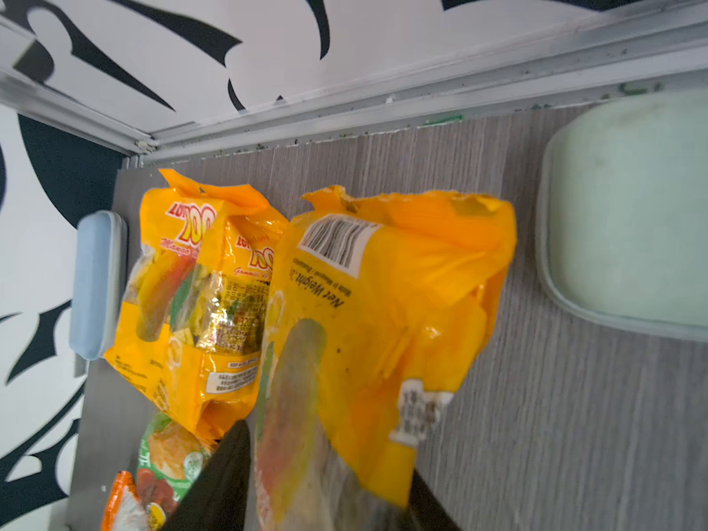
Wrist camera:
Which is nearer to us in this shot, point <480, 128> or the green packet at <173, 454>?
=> Point <480, 128>.
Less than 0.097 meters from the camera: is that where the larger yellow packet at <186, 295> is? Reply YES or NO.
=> NO.
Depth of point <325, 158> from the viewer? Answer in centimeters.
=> Roughly 22.1 centimeters.
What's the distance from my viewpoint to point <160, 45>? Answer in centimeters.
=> Roughly 23.8 centimeters.
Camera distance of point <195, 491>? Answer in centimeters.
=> Roughly 6.1 centimeters.
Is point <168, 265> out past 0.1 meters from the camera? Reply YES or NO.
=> YES.
